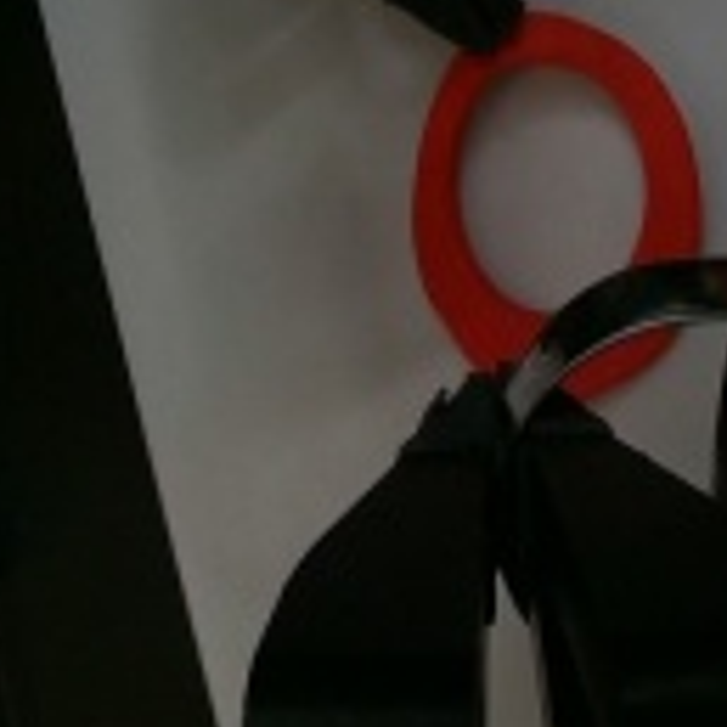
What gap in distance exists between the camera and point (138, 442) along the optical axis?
1.069 ft

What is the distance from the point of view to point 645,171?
23.2 centimetres

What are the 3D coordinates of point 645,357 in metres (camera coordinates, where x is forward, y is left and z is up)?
(0.237, -0.078, 0.001)

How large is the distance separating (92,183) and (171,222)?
39 mm

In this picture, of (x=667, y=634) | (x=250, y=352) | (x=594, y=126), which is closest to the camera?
(x=667, y=634)

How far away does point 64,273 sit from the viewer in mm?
341

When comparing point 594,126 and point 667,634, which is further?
point 594,126

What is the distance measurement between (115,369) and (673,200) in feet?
0.665

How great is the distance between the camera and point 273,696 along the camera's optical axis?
7.4cm

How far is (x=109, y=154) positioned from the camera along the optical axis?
32.8 centimetres

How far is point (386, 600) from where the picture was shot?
0.083 m

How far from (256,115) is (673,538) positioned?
0.764 feet

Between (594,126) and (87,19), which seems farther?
(87,19)

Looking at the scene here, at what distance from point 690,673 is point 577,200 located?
187 mm

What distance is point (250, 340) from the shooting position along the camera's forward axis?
301mm

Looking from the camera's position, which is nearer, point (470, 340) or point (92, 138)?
point (470, 340)

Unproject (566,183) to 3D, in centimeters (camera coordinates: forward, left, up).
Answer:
(24.7, -5.8, 3.9)

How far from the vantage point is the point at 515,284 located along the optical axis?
25.6cm

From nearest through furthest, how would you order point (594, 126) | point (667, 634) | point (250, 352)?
point (667, 634), point (594, 126), point (250, 352)

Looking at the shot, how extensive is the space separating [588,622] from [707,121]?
0.576 feet

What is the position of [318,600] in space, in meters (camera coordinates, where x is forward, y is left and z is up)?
(0.083, 0.004, -0.016)

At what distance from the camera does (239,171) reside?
301 millimetres

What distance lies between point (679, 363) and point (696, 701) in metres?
0.177
